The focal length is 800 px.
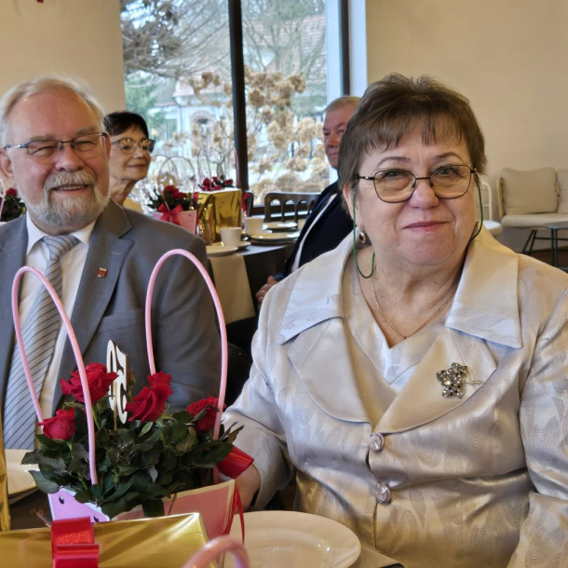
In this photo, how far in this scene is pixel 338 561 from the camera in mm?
1010

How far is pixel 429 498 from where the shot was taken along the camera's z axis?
1.33 metres

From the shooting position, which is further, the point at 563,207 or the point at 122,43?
the point at 563,207

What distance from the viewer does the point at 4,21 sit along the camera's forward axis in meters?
5.23

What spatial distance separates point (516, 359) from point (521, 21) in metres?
7.50

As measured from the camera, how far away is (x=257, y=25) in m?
6.86

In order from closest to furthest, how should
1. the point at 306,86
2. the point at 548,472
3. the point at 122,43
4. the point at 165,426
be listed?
1. the point at 165,426
2. the point at 548,472
3. the point at 122,43
4. the point at 306,86

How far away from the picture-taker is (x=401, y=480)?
4.35 ft

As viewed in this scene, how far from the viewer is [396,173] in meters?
1.47

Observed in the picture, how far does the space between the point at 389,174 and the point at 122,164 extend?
2428 millimetres

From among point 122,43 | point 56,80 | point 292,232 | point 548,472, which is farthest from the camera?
point 122,43

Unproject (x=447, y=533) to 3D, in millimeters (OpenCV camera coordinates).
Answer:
(267, 407, 1319)

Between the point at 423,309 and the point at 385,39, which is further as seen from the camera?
the point at 385,39

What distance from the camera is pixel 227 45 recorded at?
6.72 m

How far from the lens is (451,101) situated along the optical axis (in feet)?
4.87

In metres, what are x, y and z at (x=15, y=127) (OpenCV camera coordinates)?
(-0.70, -0.41, 2.04)

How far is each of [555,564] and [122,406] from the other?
0.75 m

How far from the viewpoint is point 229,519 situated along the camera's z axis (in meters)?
0.93

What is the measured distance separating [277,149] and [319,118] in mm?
552

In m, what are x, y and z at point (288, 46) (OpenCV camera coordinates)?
(0.04, -2.12, 7.08)

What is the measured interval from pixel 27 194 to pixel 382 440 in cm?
122

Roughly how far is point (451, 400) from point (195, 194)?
2987 millimetres

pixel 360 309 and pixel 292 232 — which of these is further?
pixel 292 232
